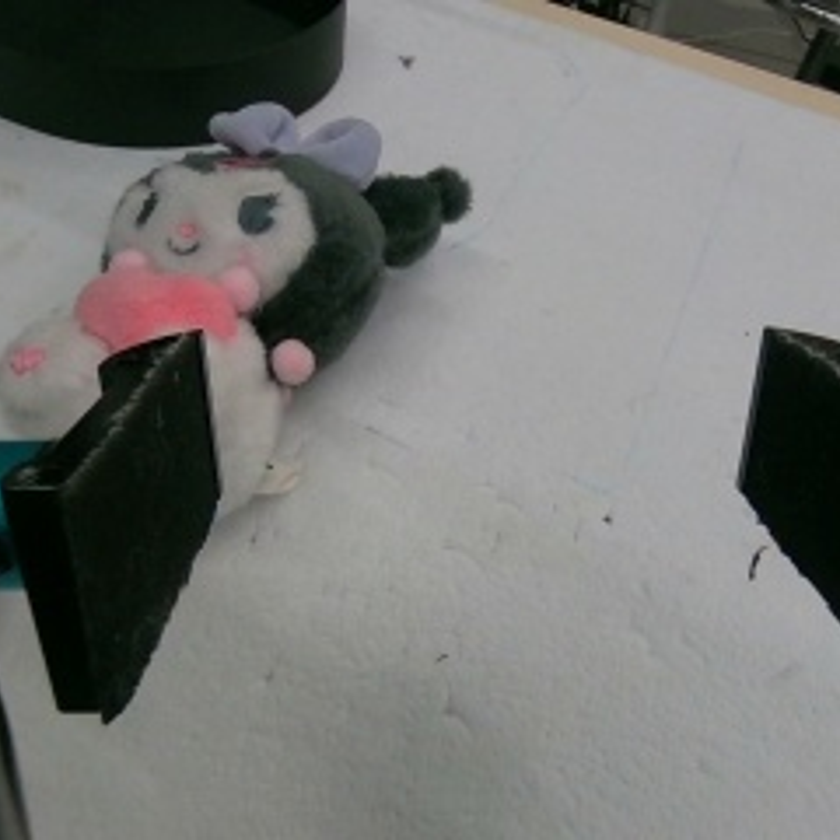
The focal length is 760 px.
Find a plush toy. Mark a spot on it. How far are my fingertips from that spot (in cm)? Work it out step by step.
Where the fingertips would meet: at (479, 463), depth ≈ 11.2 cm
Plush toy: at (208, 295), depth ≈ 15.5 cm
Forward = object depth - fingertip depth = 15.5 - 11.2 = 4.3 cm
Right of the fingertips ≈ -5.2 cm
Down from the fingertips ≈ -3.2 cm
Total distance = √(forward² + right² + down²) = √(4.3² + (-5.2)² + (-3.2)²) = 7.5 cm
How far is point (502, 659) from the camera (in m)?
0.165
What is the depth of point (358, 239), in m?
0.182
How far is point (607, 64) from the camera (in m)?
0.348
